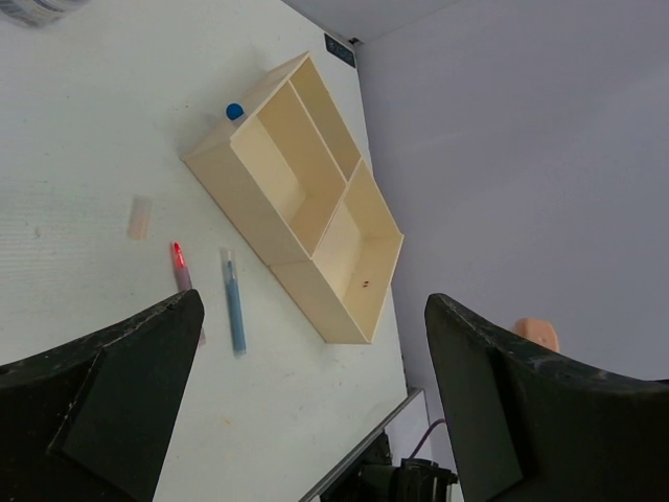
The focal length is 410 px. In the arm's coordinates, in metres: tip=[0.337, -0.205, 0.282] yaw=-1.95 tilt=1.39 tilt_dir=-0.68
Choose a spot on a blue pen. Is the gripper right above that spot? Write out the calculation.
Blue pen: at (226, 253)
Going straight down, the gripper lands at: (4, 344)
Error right in the picture ~ 0.186 m
Error up in the picture ~ 0.122 m
Picture right, in the arm's axes = (cos(yaw), sin(yaw)) = (cos(-1.95), sin(-1.95)) = (-0.370, -0.929)
Picture up, in the arm's axes = (-sin(yaw), cos(yaw)) = (0.929, -0.370)
Move = error right * picture right + error up * picture up = 0.186 * (-0.370, -0.929) + 0.122 * (0.929, -0.370) = (0.045, -0.218) m
Goal = tip + move = (0.337, -0.205) + (0.045, -0.218) = (0.382, -0.423) m
Length of the move = sqrt(0.045**2 + (-0.218)**2) = 0.223 m
Lined up (within 0.02 m)? 0.223 >= 0.02, so no
